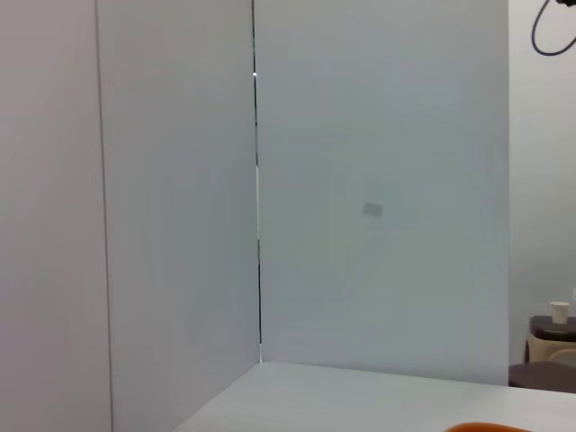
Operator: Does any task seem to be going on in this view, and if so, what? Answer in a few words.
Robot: No clear task visible
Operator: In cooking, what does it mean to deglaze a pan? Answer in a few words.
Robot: Loosening browned bits with liquid
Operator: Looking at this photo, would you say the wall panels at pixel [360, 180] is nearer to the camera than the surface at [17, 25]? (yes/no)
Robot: no
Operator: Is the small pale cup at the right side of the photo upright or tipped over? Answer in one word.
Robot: Upright
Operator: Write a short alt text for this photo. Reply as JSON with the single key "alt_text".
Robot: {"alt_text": "Plain pale panels standing around a white surface, with an orange curved edge at the bottom and a small cup in the background at right."}
